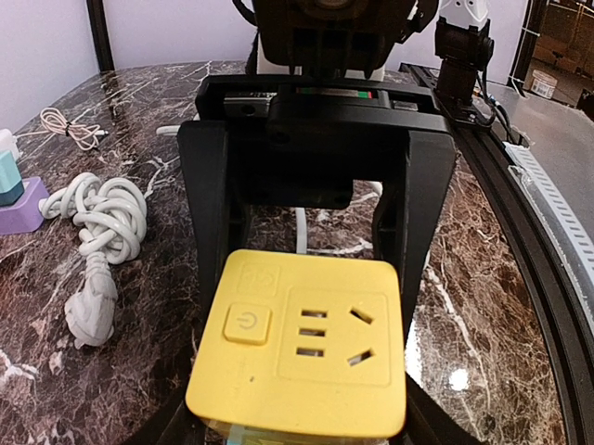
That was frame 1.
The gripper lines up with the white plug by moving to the left.
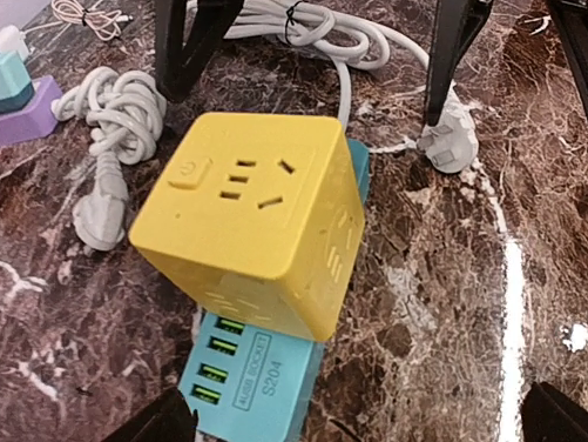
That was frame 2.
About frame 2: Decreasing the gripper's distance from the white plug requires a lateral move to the left.
